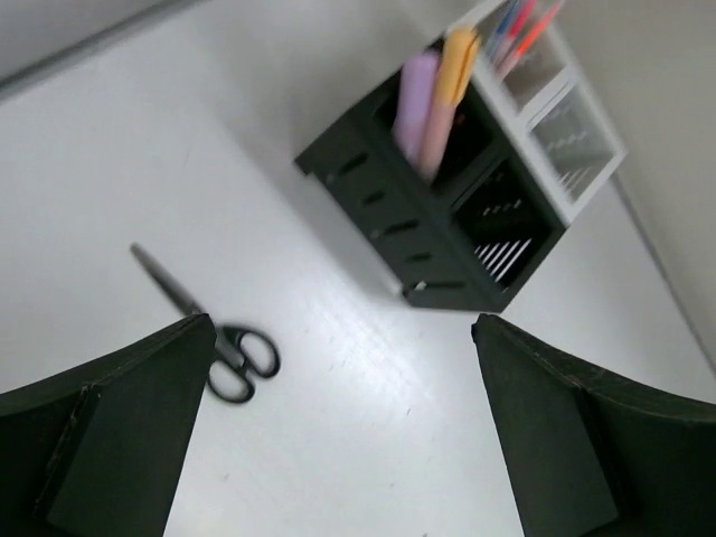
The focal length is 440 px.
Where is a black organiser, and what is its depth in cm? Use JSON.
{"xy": [463, 239], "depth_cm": 31.8}
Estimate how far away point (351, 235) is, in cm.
42.4
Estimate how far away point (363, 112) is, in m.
0.289
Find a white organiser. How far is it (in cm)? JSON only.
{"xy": [545, 105], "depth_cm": 36.1}
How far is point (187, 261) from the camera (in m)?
0.360
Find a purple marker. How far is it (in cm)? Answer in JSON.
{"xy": [418, 72], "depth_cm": 27.9}
